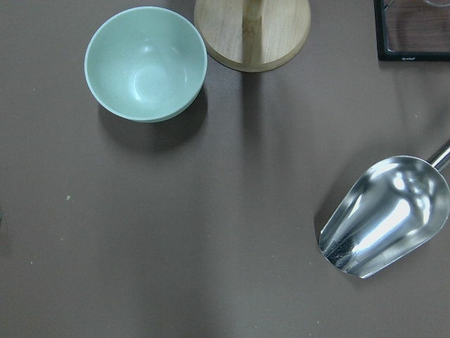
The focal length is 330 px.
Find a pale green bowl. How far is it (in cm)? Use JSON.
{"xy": [145, 63], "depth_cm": 40.3}
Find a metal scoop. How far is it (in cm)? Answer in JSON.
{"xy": [396, 207], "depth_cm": 36.5}
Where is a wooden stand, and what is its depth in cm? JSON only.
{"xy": [250, 35], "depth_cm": 41.0}
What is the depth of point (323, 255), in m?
0.372
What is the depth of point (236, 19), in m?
0.414
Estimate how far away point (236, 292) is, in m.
0.371
